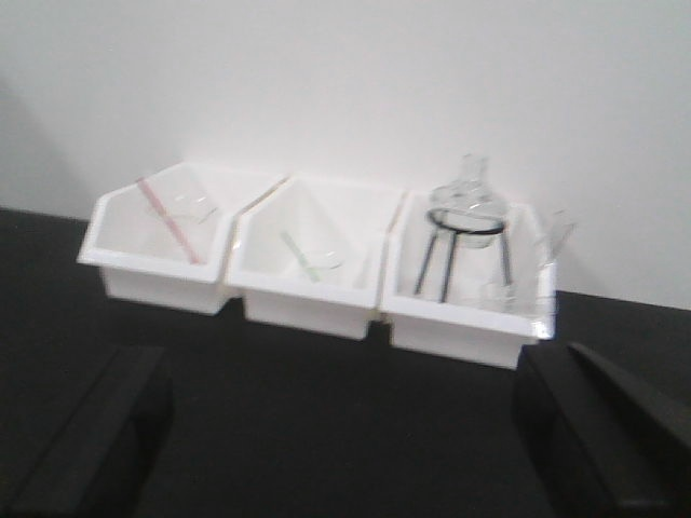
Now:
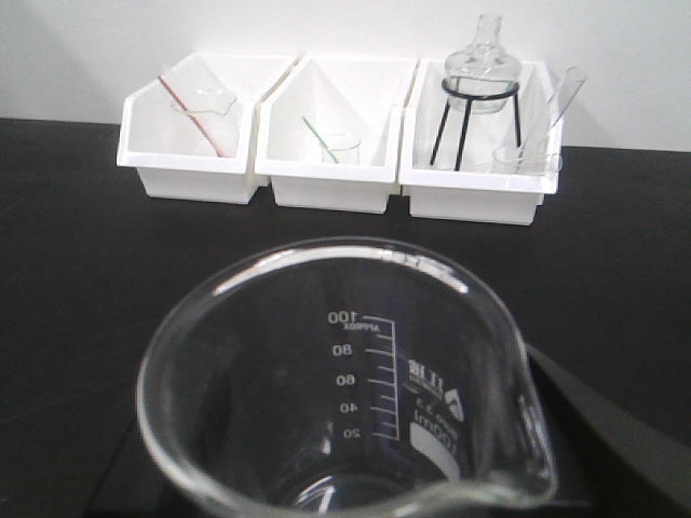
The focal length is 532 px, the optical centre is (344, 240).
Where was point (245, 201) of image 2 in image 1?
[213, 312]
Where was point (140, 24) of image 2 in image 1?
[135, 128]
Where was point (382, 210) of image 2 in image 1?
[361, 337]
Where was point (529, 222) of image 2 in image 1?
[515, 367]
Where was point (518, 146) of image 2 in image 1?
[507, 284]
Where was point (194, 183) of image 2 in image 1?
[159, 290]
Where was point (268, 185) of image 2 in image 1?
[240, 297]
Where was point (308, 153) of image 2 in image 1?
[286, 269]
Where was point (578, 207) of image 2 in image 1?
[568, 355]
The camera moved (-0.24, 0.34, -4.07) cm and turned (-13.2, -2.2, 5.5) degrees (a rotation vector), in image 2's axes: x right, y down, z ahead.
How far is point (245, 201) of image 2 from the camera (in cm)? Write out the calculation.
In image 1: (213, 312)
Lens distortion: small
Corrected for the turn = (213, 312) rotated by (13.2, 2.2, -5.5) degrees = (237, 200)
Parallax in x = 237 - 245 = -8 px, too small to triangulate
Depth by eye: about 62.6 cm
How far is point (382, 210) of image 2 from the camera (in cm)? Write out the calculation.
In image 1: (361, 337)
Lens distortion: small
Corrected for the turn = (361, 337) rotated by (13.2, 2.2, -5.5) degrees = (384, 211)
Parallax in x = 384 - 382 = 2 px, too small to triangulate
Depth by eye: about 59.9 cm
